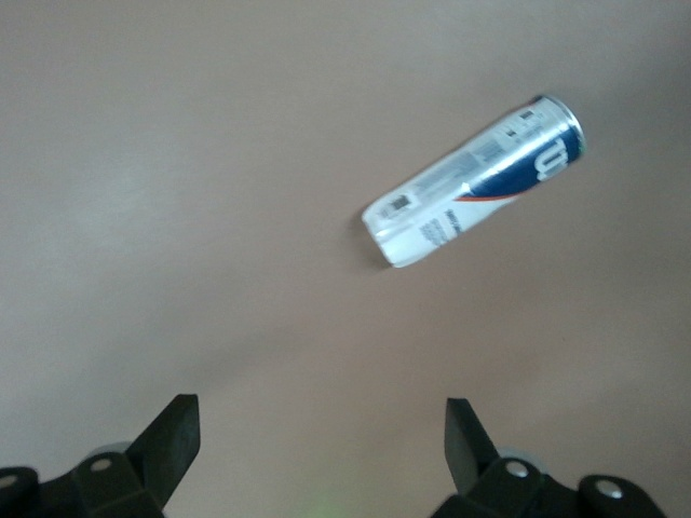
Query: I'd like the distance from the camera to the can located at column 475, row 182.
Result: About 0.391 m from the camera.
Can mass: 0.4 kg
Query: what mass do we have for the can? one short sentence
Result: The can's mass is 0.4 kg.
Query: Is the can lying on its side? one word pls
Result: Yes
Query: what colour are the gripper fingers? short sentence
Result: The gripper fingers are black.
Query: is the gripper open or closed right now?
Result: The gripper is open.
